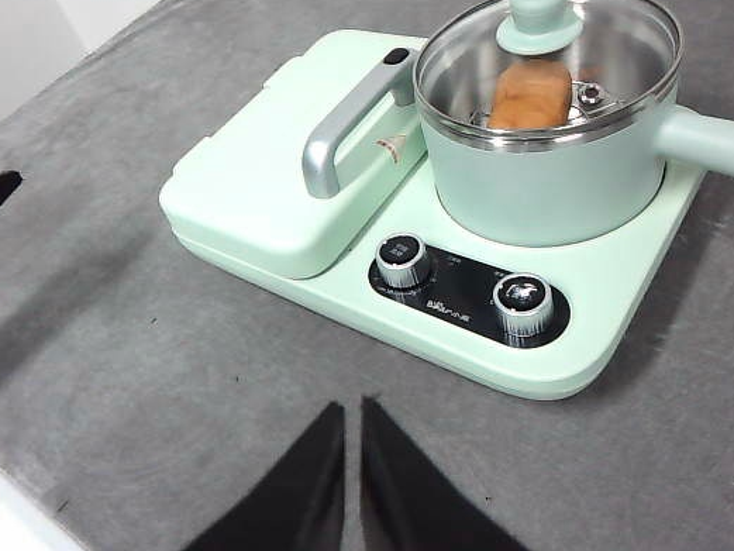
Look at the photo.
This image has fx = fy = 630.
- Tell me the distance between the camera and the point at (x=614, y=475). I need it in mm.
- about 363 mm
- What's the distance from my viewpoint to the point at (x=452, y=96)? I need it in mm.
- about 426 mm
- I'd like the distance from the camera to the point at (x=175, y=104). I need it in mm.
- about 756 mm
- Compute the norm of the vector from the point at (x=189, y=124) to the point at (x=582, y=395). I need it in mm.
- about 526 mm
